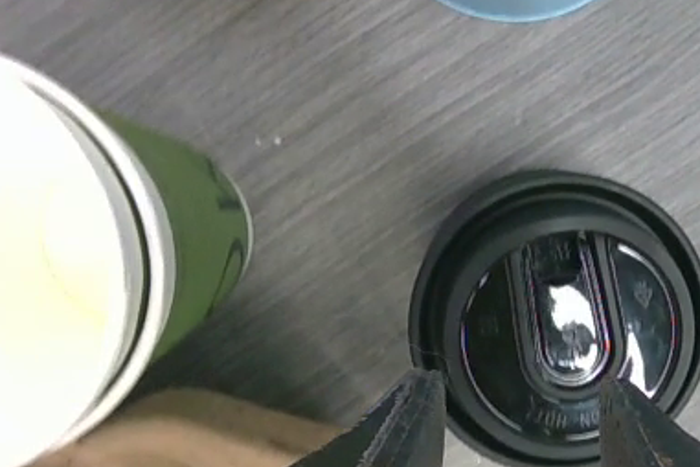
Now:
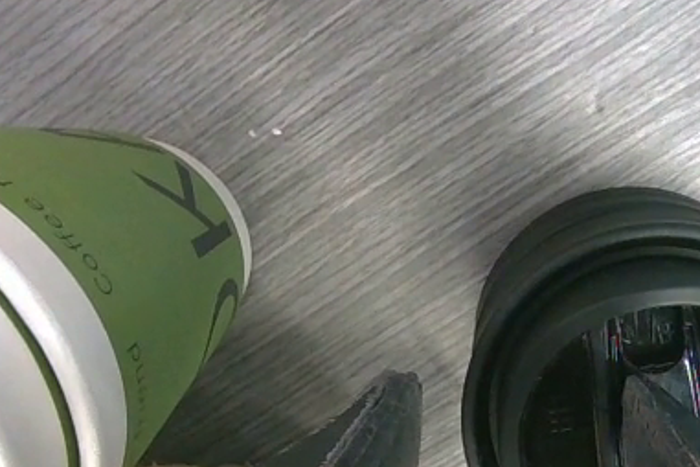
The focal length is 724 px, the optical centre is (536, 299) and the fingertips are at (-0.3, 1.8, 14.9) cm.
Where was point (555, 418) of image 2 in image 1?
[484, 323]
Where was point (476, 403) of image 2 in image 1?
[421, 319]
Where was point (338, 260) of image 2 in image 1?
[322, 242]
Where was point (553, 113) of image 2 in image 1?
[489, 125]
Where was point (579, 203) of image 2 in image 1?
[505, 180]
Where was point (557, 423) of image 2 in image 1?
[486, 328]
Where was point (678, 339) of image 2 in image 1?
[575, 256]
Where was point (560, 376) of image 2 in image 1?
[486, 291]
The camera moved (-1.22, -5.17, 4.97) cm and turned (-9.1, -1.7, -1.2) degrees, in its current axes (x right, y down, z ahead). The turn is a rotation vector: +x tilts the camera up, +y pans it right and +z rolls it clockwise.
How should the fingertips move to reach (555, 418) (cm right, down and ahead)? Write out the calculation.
Match in image 1: (484, 323)
Lens distortion: small
Corrected for the turn = (484, 323) rotated by (9.1, 1.7, 1.2) degrees = (506, 207)
Disparity in y = 207 - 418 = -211 px
Pixels from centre = 207 - 299 = -92 px
Depth = (focal length * move down - pixels from centre * move ahead) / disparity = (724 * (-5.17) - (-92) * 4.97) / (-211) = (-3743.08 - (-457.24)) / (-211) = -3285.84 / (-211) = 15.6 cm
Right of the camera = (x - centre x) * depth / focal length = (555 - 536) * 15.6 / 724 = 0.4 cm
Down from the camera = (y - centre y) * depth / focal length = (418 - 299) * 15.6 / 724 = 2.6 cm
Offset = (right, down, depth) - fingertips = (0.4, 2.6, 15.6) - (-0.3, 1.8, 14.9) = (0.7, 0.8, 0.7) cm
Would the fingertips close on that exact spot? yes
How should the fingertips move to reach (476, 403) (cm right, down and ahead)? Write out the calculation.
Match in image 1: (421, 319)
Lens distortion: small
Corrected for the turn = (421, 319) rotated by (9.1, 1.7, 1.2) degrees = (443, 201)
Disparity in y = 201 - 403 = -202 px
Pixels from centre = 201 - 299 = -98 px
Depth = (focal length * move down - pixels from centre * move ahead) / disparity = (724 * (-5.17) - (-98) * 4.97) / (-202) = (-3743.08 - (-487.06)) / (-202) = -3256.02 / (-202) = 16.1 cm
Right of the camera = (x - centre x) * depth / focal length = (476 - 536) * 16.1 / 724 = -1.3 cm
Down from the camera = (y - centre y) * depth / focal length = (403 - 299) * 16.1 / 724 = 2.3 cm
Offset = (right, down, depth) - fingertips = (-1.3, 2.3, 16.1) - (-0.3, 1.8, 14.9) = (-1.0, 0.5, 1.2) cm
Would the fingertips close on that exact spot? maybe
